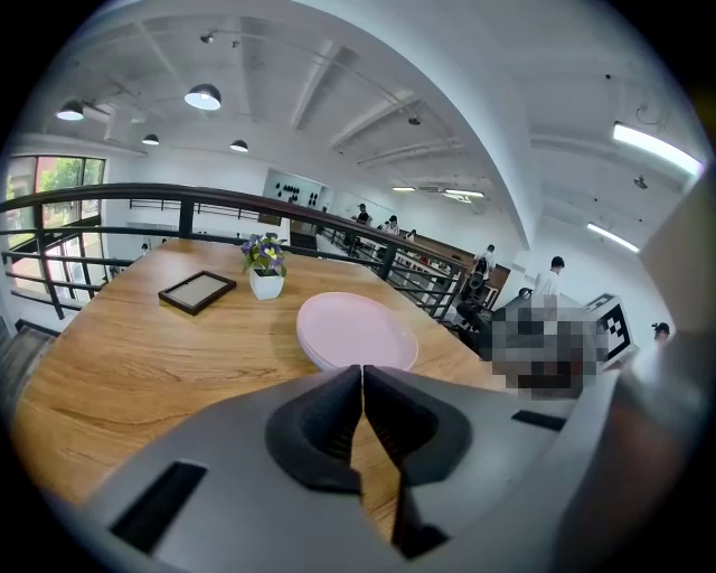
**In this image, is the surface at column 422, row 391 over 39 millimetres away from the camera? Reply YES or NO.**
YES

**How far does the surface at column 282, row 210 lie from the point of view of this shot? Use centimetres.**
74.3 centimetres

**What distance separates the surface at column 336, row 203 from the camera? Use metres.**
6.100 metres

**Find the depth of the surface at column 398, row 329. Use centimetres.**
40.0 centimetres

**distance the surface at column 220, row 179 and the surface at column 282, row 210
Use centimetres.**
574.7 centimetres

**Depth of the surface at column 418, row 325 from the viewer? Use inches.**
20.8 inches

